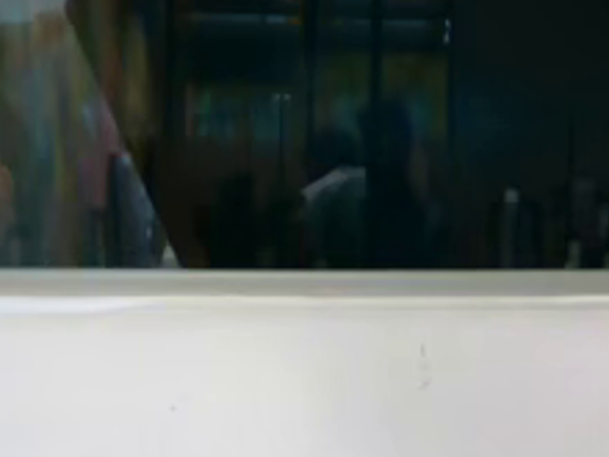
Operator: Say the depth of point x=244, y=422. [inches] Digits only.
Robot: 27.8
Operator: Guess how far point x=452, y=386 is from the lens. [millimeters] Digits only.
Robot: 717
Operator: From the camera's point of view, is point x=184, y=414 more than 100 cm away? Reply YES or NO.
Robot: NO
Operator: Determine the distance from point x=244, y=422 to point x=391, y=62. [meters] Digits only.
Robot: 0.315
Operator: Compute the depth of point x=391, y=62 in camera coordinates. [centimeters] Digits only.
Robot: 74.5
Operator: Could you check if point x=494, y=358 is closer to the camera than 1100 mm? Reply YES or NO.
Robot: YES
